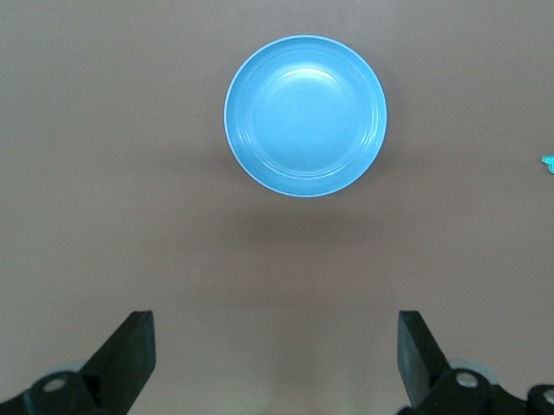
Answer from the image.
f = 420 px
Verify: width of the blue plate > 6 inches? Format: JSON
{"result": true}
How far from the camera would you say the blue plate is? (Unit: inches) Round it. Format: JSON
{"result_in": 21}
